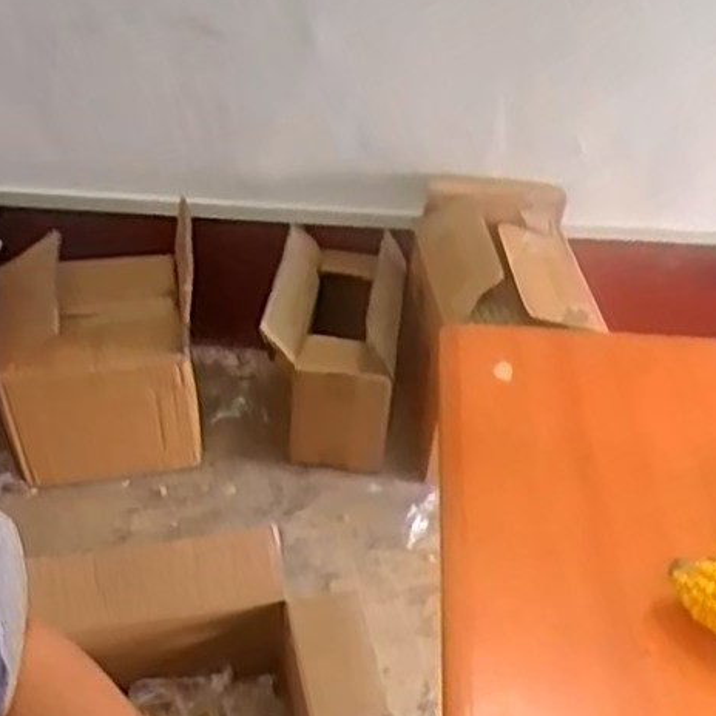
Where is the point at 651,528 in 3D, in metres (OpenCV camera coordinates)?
(0.183, 0.106, 0.560)

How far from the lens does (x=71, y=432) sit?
4.301 ft

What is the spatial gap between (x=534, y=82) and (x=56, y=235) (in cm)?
71.4

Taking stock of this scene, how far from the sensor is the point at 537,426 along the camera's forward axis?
58.9 cm

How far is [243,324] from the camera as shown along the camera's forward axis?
156.9 cm

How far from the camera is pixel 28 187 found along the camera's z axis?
1400 mm

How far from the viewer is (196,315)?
1569 mm

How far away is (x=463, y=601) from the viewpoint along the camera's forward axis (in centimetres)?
48.0

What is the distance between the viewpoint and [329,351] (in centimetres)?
130.6

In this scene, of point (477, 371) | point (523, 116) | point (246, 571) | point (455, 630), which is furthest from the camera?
point (523, 116)

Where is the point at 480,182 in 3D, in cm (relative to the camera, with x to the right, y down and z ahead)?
(17.7, -25.0, 134.0)

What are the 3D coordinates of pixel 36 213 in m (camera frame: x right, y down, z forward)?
(-0.490, -0.218, 1.445)

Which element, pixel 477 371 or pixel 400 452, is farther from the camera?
pixel 400 452

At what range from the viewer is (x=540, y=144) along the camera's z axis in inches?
53.27

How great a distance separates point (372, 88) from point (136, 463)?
2.113 feet

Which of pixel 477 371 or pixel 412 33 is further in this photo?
pixel 412 33

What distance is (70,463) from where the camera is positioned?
1.338 m

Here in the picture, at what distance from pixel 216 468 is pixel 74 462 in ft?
0.695

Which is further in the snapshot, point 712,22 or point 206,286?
point 206,286

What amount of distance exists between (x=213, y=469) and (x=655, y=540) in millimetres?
967

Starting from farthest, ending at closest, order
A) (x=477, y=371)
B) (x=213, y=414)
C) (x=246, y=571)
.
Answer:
(x=213, y=414)
(x=246, y=571)
(x=477, y=371)

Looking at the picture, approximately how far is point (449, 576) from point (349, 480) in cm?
93.0

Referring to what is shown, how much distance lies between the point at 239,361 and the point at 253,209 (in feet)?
1.031
